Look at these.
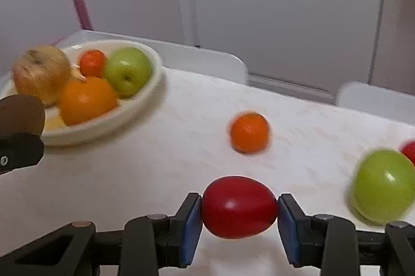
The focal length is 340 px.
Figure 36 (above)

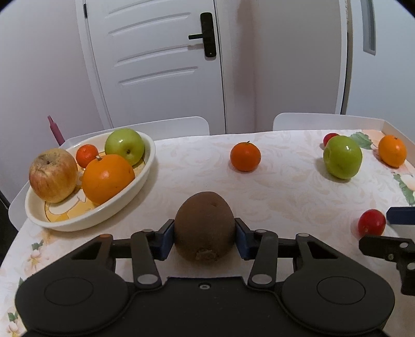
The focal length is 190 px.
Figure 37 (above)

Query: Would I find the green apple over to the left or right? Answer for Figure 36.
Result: Right
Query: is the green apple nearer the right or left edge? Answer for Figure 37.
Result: Right
